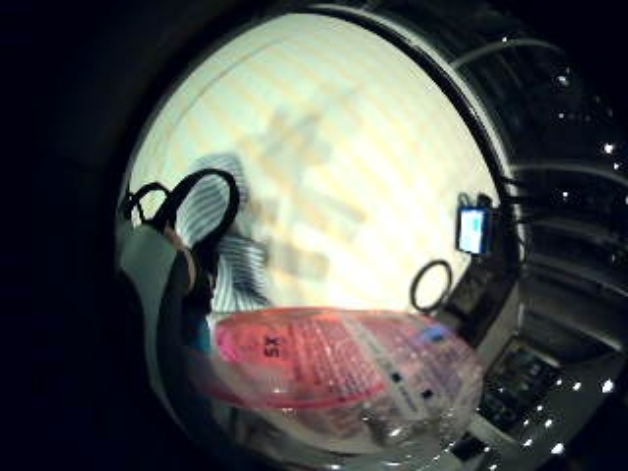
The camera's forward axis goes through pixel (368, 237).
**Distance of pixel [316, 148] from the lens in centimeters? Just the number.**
24.9

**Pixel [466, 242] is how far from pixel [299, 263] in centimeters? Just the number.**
38.6

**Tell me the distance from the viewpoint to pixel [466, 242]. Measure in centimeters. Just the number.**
36.0

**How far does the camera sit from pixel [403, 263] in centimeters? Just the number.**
35.0

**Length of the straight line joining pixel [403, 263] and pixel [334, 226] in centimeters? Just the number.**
17.1

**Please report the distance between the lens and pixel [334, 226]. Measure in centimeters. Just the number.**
28.6

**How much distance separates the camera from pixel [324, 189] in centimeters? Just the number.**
26.8

